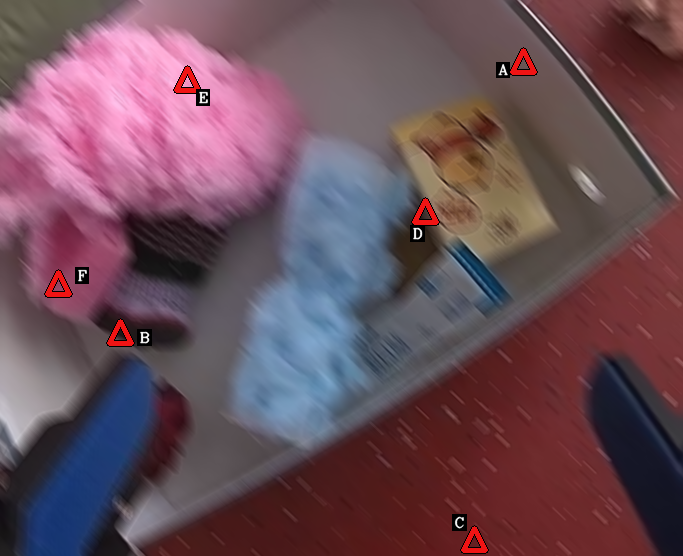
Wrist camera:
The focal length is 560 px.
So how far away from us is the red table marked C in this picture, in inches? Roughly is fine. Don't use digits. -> Ten inches.
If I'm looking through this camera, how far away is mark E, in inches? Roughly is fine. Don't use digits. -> Eight inches.
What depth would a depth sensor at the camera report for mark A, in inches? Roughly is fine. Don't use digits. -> Eight inches.
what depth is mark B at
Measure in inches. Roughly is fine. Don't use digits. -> Ten inches.
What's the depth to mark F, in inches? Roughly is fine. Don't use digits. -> Nine inches.
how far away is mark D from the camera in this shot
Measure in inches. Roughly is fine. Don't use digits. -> Ten inches.
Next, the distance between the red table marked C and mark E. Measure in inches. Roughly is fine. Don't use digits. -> Ten inches.
